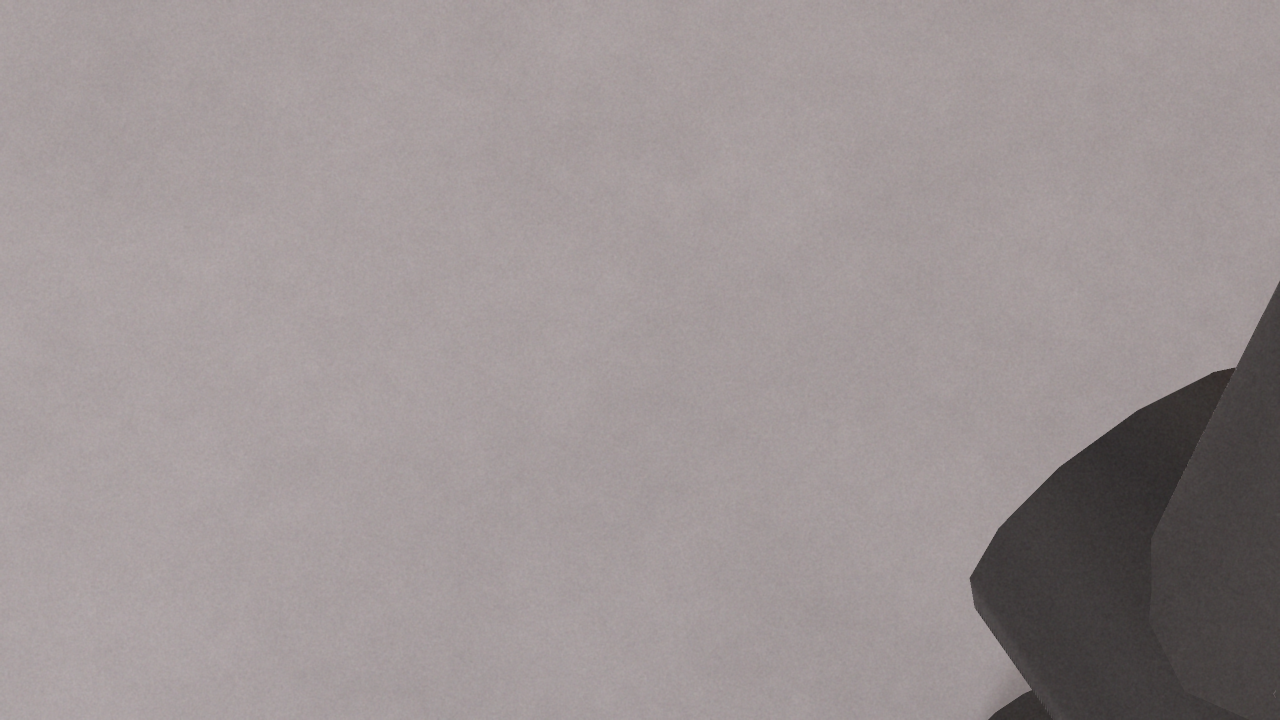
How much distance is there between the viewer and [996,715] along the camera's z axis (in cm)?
56.8

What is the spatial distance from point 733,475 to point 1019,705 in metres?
0.122

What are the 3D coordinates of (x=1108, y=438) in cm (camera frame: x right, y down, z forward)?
(9.4, 1.6, 42.1)

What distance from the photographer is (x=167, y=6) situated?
2.462ft

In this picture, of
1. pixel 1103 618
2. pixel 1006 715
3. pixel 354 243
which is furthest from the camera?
pixel 354 243

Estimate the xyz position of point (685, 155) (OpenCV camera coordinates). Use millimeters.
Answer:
(15, -69, 712)

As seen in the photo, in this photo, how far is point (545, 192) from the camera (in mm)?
704

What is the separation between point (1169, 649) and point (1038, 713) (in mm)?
166

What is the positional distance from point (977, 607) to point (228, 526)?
26.7 centimetres

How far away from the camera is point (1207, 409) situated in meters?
0.421

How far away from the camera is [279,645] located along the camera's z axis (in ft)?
2.021

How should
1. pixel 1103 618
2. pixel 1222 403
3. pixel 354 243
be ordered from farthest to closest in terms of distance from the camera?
1. pixel 354 243
2. pixel 1103 618
3. pixel 1222 403

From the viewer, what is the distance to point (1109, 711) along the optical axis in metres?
0.417

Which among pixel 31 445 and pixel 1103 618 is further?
pixel 31 445

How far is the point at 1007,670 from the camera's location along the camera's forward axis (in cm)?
60.9

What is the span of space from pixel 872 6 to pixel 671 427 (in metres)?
0.188

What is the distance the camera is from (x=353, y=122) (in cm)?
72.1

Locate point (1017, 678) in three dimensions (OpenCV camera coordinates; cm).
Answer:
(10.9, 9.2, 60.8)

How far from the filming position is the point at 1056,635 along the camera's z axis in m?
0.426

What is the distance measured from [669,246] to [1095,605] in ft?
0.982

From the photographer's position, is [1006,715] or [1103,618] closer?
[1103,618]

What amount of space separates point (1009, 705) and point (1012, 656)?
122mm
